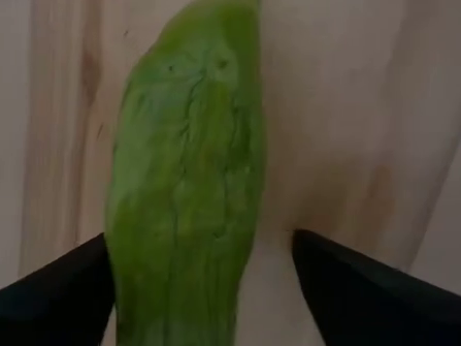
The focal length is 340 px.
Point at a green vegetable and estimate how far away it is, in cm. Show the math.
Location: (185, 194)
Edges: (113, 175), (259, 195)
Size in the image = sqrt((259 - 113)^2 + (195 - 175)^2) = 147 px
Actual size: about 3.5 cm
Distance from the camera = focal length * actual size / size in the image = 340 * 3.5 / 147 = 8.1 cm
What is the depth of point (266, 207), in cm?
10.3
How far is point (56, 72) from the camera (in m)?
0.106
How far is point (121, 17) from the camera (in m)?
0.097
